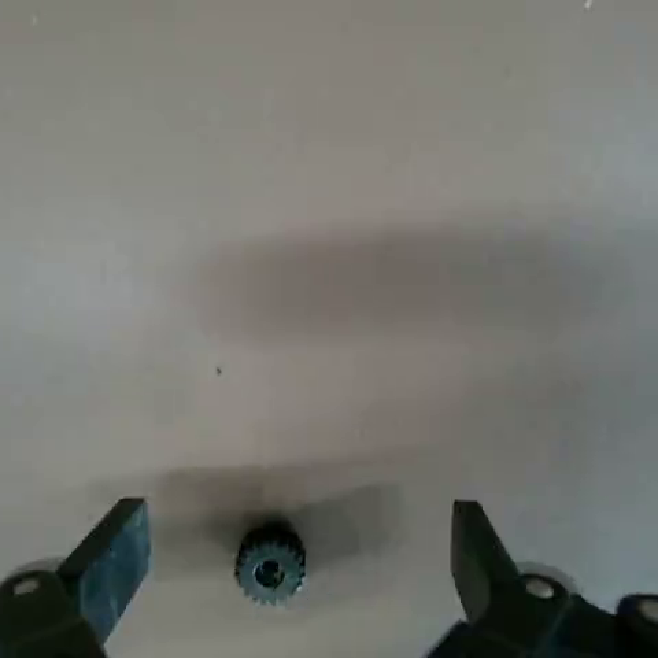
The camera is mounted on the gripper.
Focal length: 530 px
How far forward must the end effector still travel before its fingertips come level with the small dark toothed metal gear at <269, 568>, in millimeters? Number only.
6
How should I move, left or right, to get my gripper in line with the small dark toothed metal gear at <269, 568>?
left
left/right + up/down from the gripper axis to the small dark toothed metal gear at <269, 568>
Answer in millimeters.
left 11, down 23
